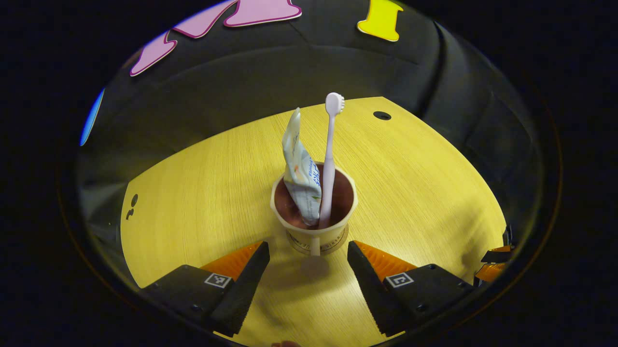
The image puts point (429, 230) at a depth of 19.5 centimetres.
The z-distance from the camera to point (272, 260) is 19.4 centimetres.
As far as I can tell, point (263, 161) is 31.0 centimetres from the camera.
